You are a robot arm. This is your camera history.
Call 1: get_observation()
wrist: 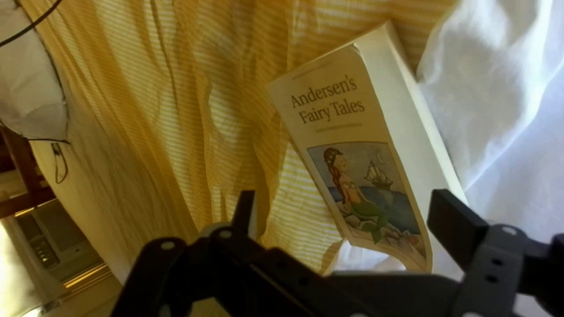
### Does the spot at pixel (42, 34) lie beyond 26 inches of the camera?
yes

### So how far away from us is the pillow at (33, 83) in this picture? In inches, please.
37.6 inches

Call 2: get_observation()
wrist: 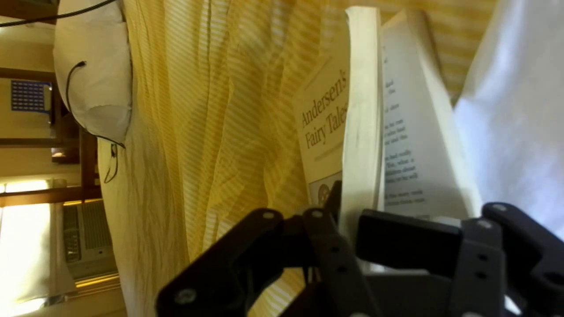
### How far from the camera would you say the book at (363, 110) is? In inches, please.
5.6 inches

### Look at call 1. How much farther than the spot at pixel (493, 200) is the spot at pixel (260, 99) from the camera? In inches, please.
4.8 inches

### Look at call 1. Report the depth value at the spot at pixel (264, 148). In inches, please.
16.6 inches

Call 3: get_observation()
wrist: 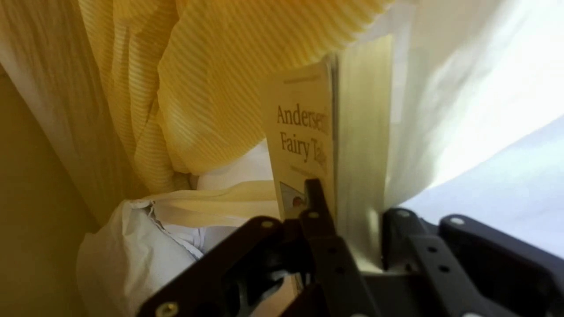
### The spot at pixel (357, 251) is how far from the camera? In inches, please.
5.4 inches

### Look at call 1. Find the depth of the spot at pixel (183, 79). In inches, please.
19.9 inches

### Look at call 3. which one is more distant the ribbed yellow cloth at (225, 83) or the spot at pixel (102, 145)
the spot at pixel (102, 145)

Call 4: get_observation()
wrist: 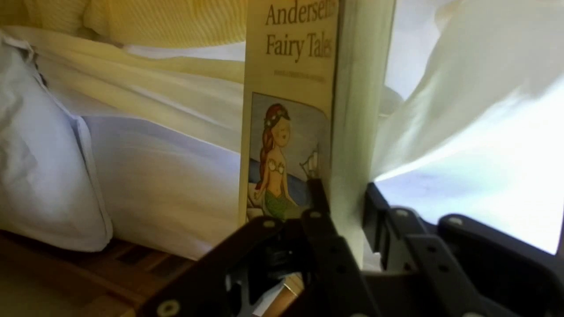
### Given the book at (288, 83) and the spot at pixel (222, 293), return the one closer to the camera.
the spot at pixel (222, 293)

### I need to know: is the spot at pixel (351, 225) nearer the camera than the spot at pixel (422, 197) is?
yes

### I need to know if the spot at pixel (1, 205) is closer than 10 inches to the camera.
no

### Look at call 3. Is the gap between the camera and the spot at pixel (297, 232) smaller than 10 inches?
yes

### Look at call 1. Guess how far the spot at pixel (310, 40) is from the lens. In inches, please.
10.6 inches

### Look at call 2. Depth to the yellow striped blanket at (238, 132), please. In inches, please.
14.5 inches

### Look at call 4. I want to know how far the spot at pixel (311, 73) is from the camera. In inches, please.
6.3 inches

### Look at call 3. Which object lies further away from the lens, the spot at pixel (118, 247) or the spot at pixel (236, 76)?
the spot at pixel (118, 247)

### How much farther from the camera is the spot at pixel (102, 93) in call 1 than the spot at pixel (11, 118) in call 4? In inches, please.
10.6 inches

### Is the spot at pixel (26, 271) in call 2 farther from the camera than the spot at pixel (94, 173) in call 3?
yes

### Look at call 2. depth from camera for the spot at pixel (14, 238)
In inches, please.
64.0 inches

